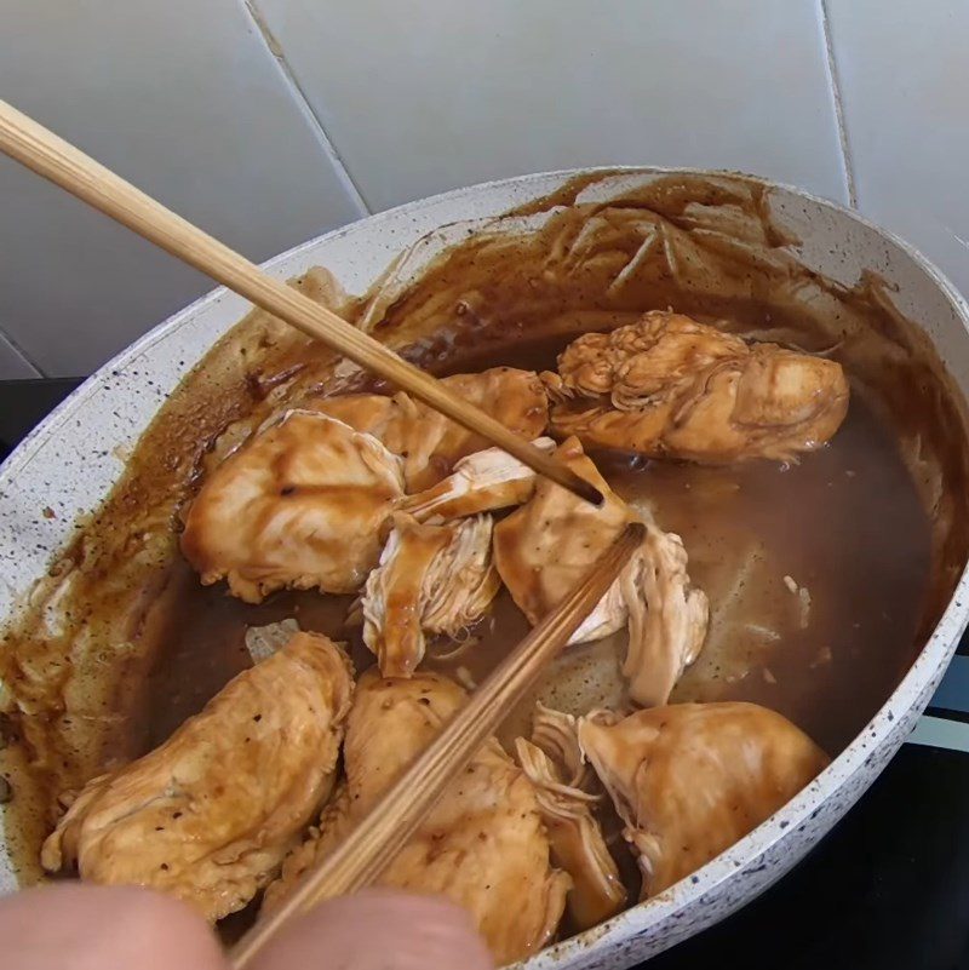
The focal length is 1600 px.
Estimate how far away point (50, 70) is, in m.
0.53
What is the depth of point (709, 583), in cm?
45.5
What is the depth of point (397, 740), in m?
0.43
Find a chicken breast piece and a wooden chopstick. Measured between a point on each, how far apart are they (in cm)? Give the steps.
Chicken breast piece: pixel (218, 786), depth ≈ 43.3 cm
Wooden chopstick: pixel (445, 755), depth ≈ 38.1 cm
Difference in the image plane ≈ 6.5 cm
Depth difference = 43.3 - 38.1 = 5.2 cm
Straight-line distance = √(difference in the image plane² + depth difference²) = √(6.5² + 5.2²) = 8.3 cm
